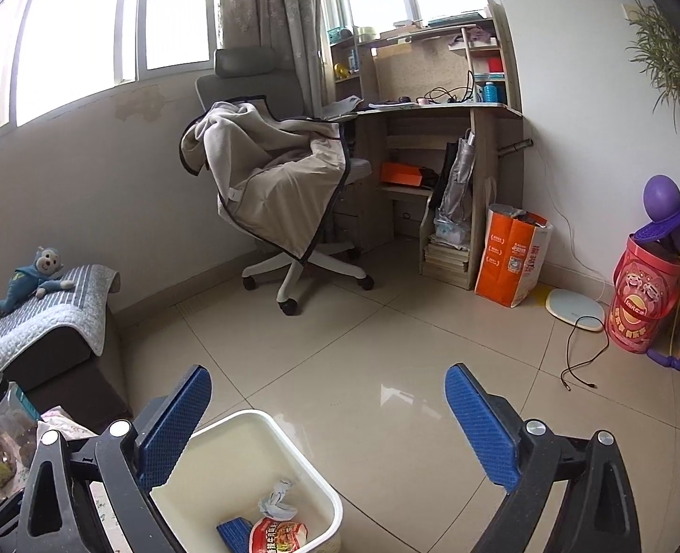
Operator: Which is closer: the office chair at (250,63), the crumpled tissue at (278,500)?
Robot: The crumpled tissue.
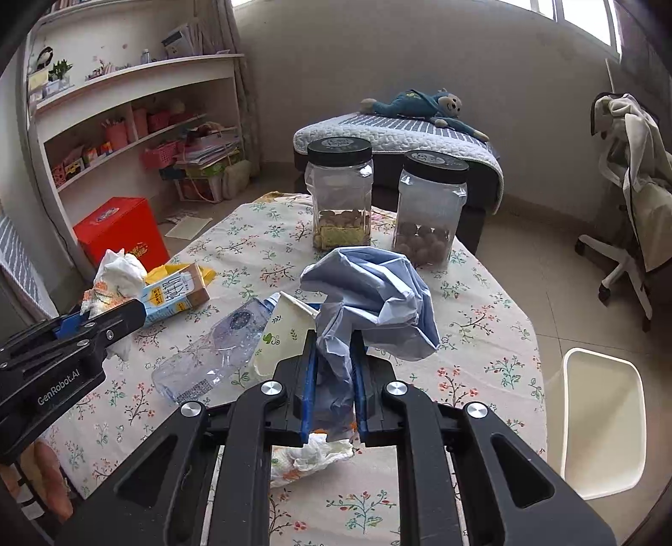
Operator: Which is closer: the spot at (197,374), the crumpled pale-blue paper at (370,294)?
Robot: The crumpled pale-blue paper at (370,294).
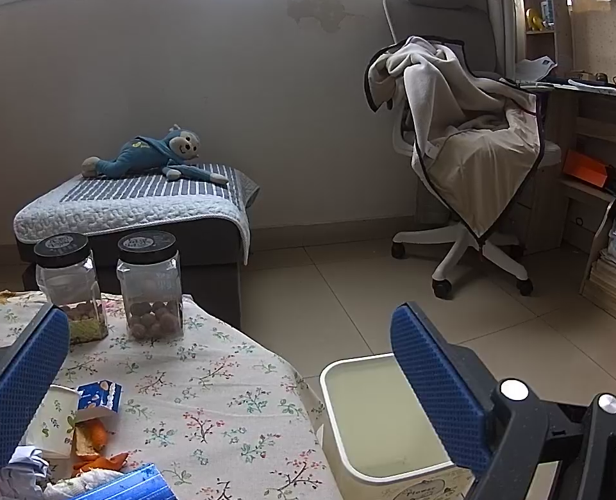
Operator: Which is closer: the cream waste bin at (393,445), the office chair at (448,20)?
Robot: The cream waste bin.
